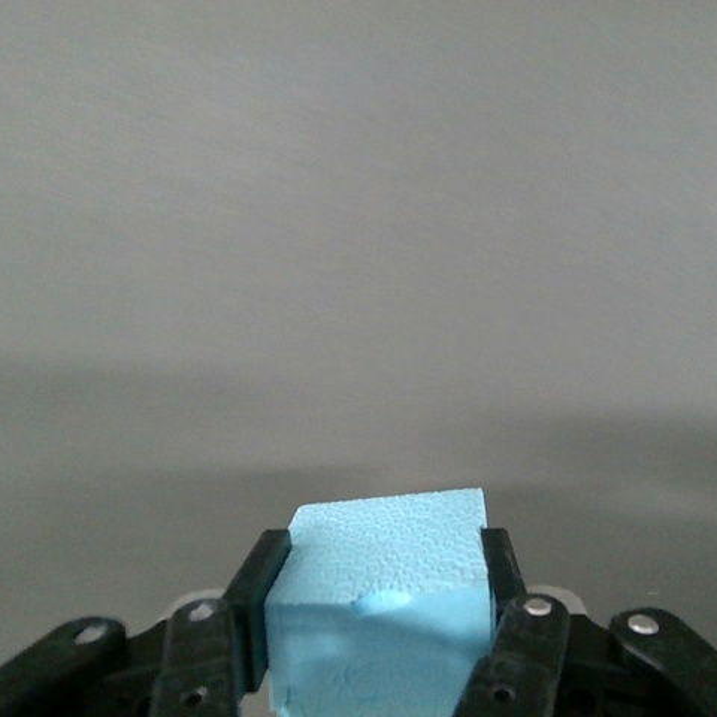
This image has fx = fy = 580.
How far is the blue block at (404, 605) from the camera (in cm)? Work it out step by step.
Actual size ≈ 4.9 cm
Opposite edges: (266, 613), (491, 601)
Size in pixels = √((491 − 266)² + (613 − 601)²) = 225 px
Depth = focal length × actual size / size in pixels = 580 × 4.9 / 225 = 12.6 cm
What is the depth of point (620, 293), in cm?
26.2
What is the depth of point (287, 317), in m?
0.270
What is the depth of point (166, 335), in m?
0.273
